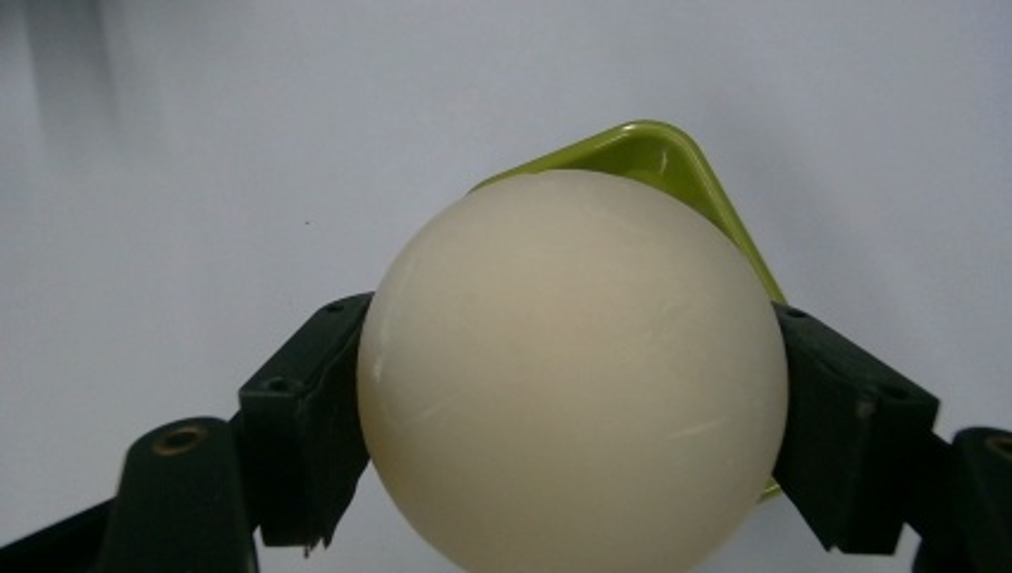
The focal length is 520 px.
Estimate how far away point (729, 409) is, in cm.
7.2
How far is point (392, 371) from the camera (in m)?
0.07
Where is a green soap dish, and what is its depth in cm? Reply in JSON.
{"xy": [648, 151], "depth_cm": 18.9}
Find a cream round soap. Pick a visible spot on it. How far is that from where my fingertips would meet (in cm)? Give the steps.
Where the fingertips would meet: at (546, 316), depth ≈ 11.2 cm
Cream round soap: at (574, 366), depth ≈ 6.9 cm
Forward = object depth − fingertip depth = 6.9 − 11.2 = -4.3 cm
Right of the fingertips ≈ 0.0 cm
Down from the fingertips ≈ 0.4 cm
Distance = √(forward² + right² + down²) = √((-4.3)² + 0.0² + 0.4²) = 4.3 cm
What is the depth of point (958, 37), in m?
0.22
